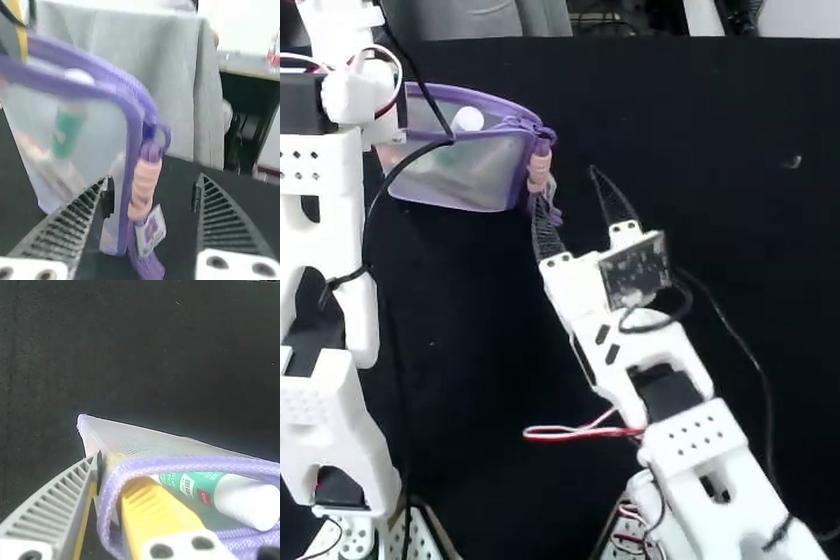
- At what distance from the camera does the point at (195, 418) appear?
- Around 338 mm
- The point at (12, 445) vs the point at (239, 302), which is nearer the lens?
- The point at (12, 445)
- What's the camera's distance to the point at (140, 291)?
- Around 369 mm
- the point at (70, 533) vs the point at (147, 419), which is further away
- The point at (147, 419)
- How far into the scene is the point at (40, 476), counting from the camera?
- Around 304 mm
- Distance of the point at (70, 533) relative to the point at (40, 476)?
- Around 240 mm
